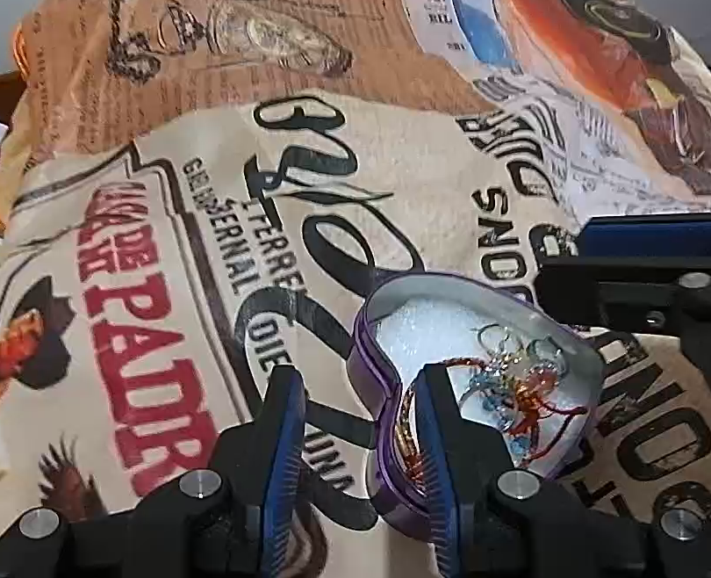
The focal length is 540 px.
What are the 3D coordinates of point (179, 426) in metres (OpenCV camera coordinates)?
(-0.063, 0.050, 0.184)

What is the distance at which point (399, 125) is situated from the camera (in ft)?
1.098

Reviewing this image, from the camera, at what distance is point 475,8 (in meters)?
0.576

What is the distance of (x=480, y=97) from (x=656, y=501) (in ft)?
1.102

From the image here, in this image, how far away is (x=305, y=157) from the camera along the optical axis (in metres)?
0.306

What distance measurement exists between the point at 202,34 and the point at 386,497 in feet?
1.307

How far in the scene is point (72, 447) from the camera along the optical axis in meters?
0.175

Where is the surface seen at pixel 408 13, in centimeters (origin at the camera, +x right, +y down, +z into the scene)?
(6.1, -31.5, 56.2)

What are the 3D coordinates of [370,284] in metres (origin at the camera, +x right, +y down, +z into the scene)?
(0.007, -0.002, 0.245)

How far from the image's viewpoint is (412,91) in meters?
0.409

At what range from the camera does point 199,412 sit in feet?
0.630

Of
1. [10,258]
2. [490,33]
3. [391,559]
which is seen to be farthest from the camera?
[490,33]

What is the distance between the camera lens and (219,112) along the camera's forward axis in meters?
0.338

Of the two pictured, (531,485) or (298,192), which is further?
(298,192)

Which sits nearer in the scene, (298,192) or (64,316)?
(64,316)

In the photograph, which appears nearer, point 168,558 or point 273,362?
point 168,558

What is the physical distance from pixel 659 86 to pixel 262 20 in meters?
0.436

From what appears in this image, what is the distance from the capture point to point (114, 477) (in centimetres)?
16.5

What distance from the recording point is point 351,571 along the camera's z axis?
0.166 metres

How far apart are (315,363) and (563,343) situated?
10.4 centimetres

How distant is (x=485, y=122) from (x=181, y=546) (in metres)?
0.355

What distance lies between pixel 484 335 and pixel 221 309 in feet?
0.361

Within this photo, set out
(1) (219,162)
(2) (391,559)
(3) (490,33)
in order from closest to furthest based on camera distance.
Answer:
1. (2) (391,559)
2. (1) (219,162)
3. (3) (490,33)
